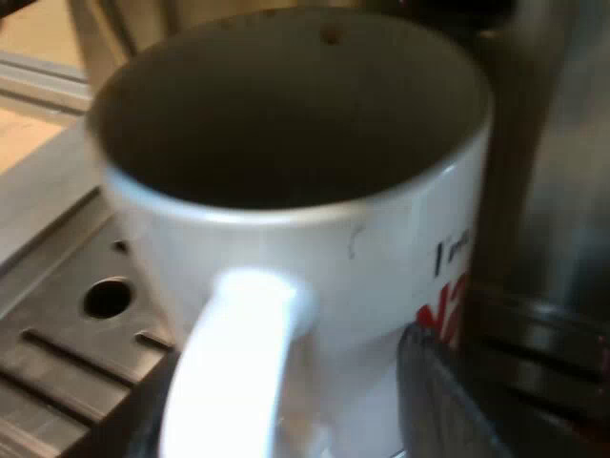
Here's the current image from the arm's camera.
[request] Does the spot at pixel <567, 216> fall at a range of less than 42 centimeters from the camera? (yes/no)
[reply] Yes.
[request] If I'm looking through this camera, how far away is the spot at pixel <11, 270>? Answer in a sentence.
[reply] The estimated depth of the spot at pixel <11, 270> from the camera is 23.7 centimeters.
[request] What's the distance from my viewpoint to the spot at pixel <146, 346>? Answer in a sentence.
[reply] The spot at pixel <146, 346> lies at roughly 19.9 centimeters from the camera.
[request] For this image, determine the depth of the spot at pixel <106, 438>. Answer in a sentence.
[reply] The spot at pixel <106, 438> has a depth from the camera of 7.5 centimeters.
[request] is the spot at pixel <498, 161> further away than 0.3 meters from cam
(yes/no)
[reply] No.
